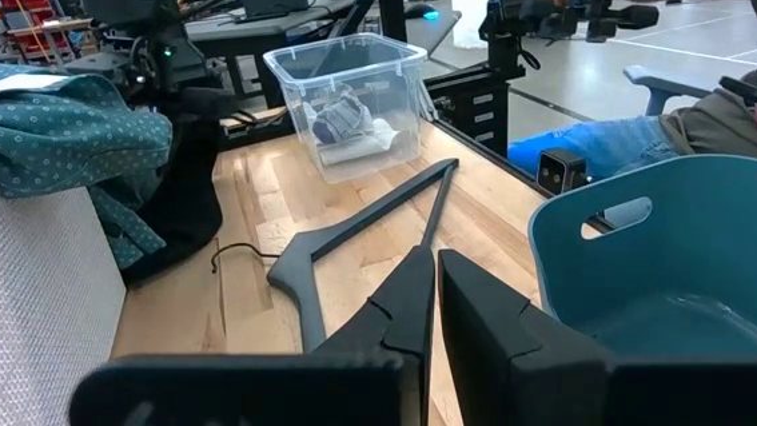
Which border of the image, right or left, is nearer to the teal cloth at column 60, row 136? Left.
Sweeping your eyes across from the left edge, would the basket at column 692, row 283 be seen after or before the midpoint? After.
